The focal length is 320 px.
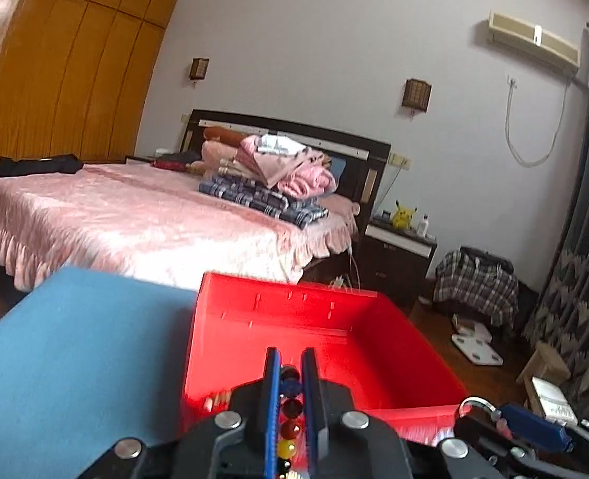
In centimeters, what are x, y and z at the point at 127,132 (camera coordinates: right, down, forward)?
(-188.4, -128.8, 321.6)

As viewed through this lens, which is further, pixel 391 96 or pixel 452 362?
pixel 391 96

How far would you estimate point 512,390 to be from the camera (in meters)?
1.26

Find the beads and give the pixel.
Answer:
[291,427]

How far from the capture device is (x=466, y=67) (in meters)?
2.00

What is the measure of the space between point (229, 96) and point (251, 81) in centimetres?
26.4

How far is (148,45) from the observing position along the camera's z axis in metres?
2.96

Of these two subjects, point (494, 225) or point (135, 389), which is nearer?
point (135, 389)

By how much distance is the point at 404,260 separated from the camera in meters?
2.00

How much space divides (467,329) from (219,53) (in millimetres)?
3243

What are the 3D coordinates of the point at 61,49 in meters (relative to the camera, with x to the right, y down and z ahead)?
(-2.138, -1.887, 2.037)

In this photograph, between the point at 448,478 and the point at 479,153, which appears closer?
the point at 448,478

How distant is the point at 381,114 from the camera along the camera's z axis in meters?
2.33

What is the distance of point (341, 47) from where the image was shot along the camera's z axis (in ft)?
7.76

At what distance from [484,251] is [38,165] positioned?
2.96m

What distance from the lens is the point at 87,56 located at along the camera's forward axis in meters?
2.34

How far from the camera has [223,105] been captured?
2.87 meters

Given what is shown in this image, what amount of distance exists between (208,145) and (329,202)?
90.4 centimetres
